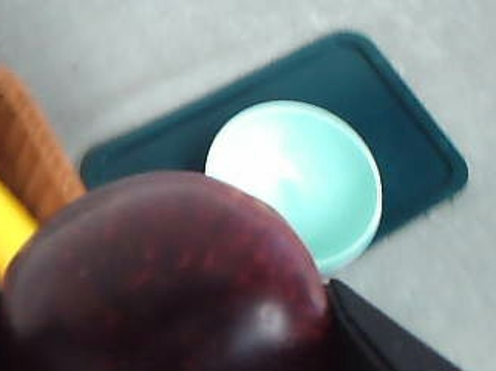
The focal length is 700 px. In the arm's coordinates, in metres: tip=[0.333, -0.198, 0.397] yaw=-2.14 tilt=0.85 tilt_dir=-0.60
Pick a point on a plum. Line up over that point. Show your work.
Plum: pixel (166, 337)
Spot straight below the gripper: (172, 304)
Offset right in the picture: about -0.002 m
Offset up in the picture: about -0.012 m
Picture right, in the arm's axes = (cos(yaw), sin(yaw)) = (cos(-2.14), sin(-2.14)) = (-0.539, -0.842)
Picture up, in the arm's axes = (-sin(yaw), cos(yaw)) = (0.842, -0.539)
Move = offset right * picture right + offset up * picture up = -0.002 * (-0.539, -0.842) + (-0.012) * (0.842, -0.539) = (-0.009, 0.008) m
Goal = tip + move = (0.333, -0.198) + (-0.009, 0.008) = (0.324, -0.190) m
Length of the move = sqrt((-0.009)^2 + 0.008^2) = 0.012 m
Lined up before moving (within 0.02 m)? 0.012 < 0.02, so yes
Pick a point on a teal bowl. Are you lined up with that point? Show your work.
Teal bowl: pixel (295, 173)
Spot straight below the gripper: (172, 304)
Offset right in the picture: about 0.110 m
Offset up in the picture: about 0.193 m
Picture right, in the arm's axes = (cos(yaw), sin(yaw)) = (cos(-2.14), sin(-2.14)) = (-0.539, -0.842)
Picture up, in the arm's axes = (-sin(yaw), cos(yaw)) = (0.842, -0.539)
Move = offset right * picture right + offset up * picture up = 0.110 * (-0.539, -0.842) + 0.193 * (0.842, -0.539) = (0.103, -0.197) m
Goal = tip + move = (0.333, -0.198) + (0.103, -0.197) = (0.436, -0.395) m
Length of the move = sqrt(0.103^2 + (-0.197)^2) = 0.222 m
Lined up (within 0.02 m)? 0.222 >= 0.02, so no
